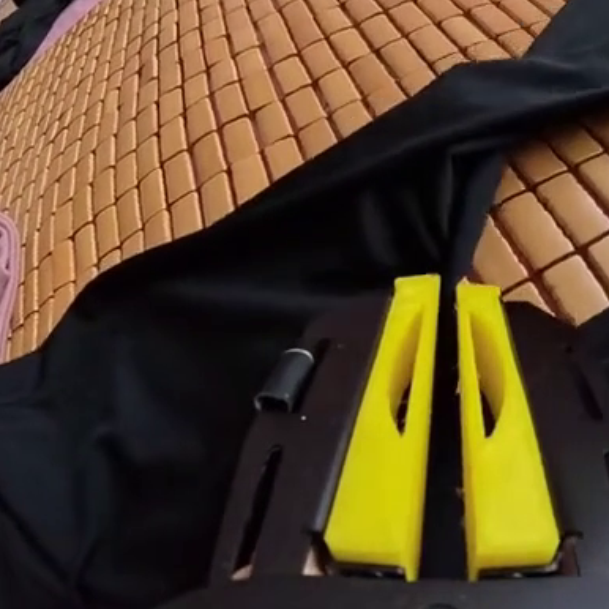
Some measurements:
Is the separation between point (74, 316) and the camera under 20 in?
Yes

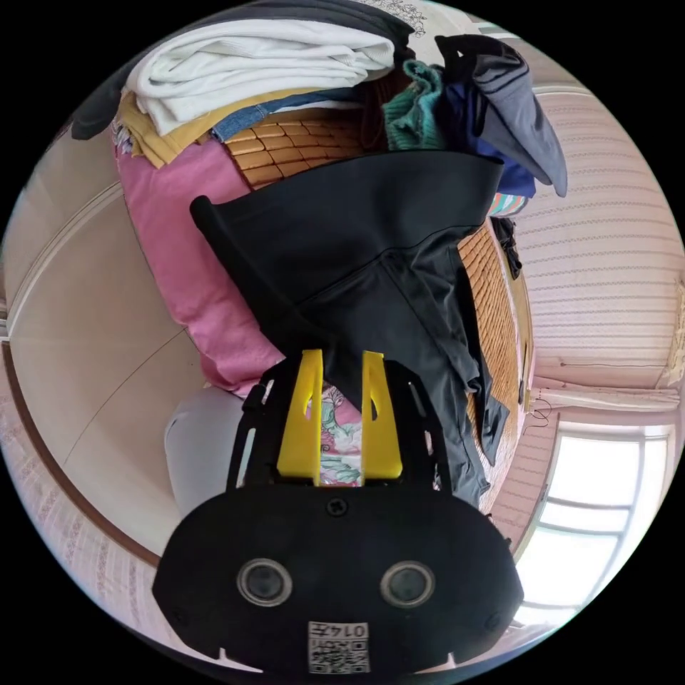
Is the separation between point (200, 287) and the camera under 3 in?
No

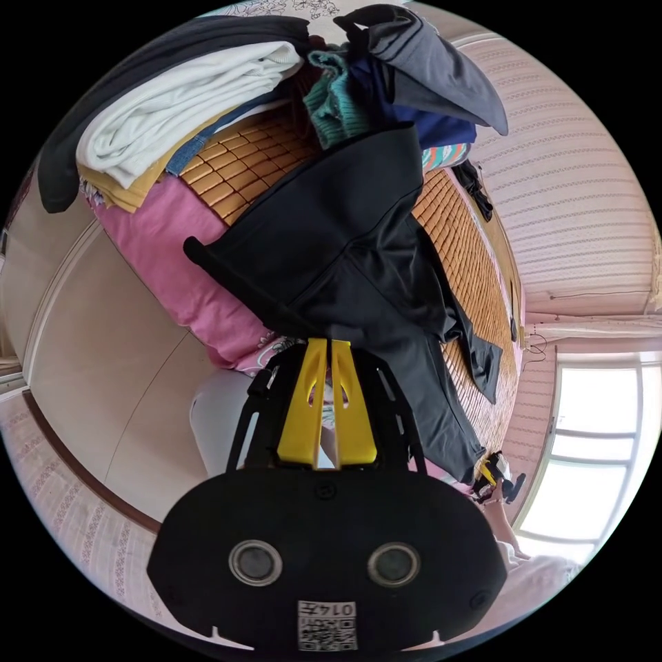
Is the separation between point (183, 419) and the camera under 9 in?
No

